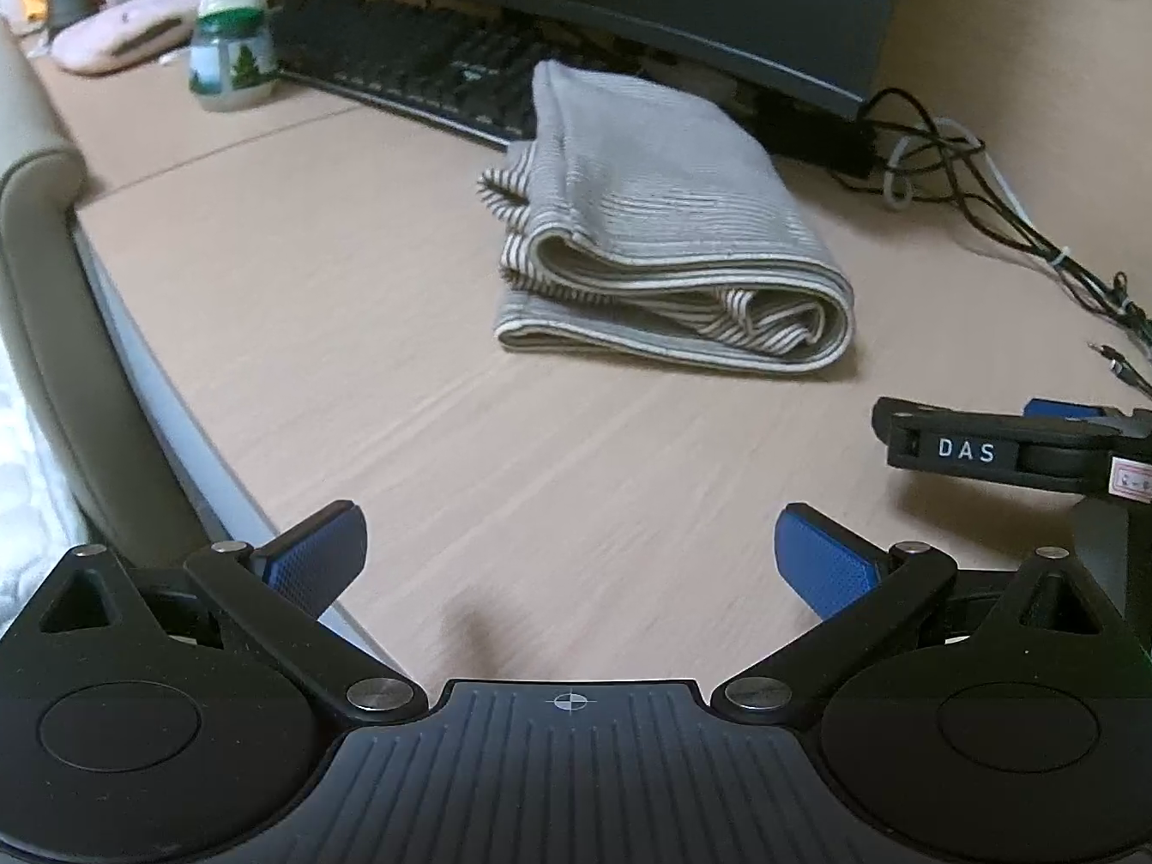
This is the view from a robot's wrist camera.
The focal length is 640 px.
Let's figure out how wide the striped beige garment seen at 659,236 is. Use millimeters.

152 millimeters

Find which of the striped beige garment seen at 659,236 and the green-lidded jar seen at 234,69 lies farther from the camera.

the green-lidded jar

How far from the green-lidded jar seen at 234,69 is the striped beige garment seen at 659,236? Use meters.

0.401 meters

